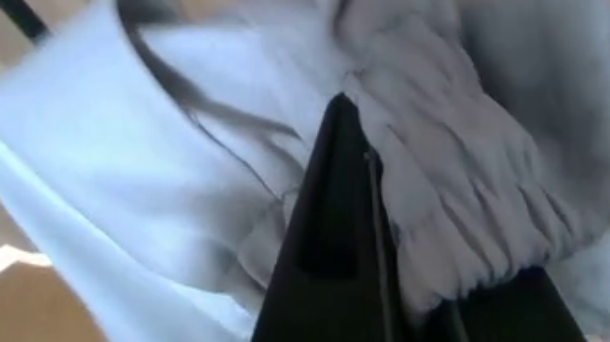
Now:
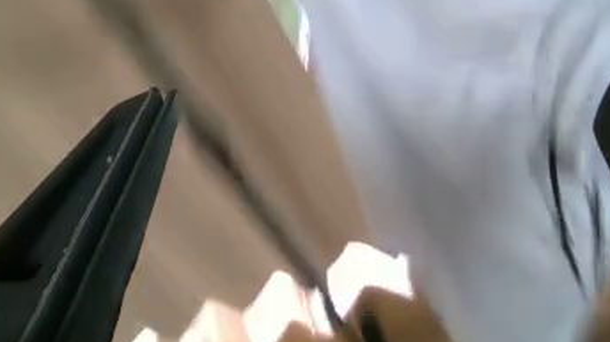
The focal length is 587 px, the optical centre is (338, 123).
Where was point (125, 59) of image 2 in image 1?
out of view
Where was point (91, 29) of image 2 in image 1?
out of view
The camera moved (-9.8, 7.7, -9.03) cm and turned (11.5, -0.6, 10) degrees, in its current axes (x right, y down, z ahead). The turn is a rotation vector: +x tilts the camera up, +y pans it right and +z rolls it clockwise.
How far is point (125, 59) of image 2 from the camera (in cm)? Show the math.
Match in image 1: out of view, so can't triangulate
Depth: about 82.3 cm
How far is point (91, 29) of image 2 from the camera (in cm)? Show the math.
Match in image 1: out of view, so can't triangulate
Depth: about 78.0 cm
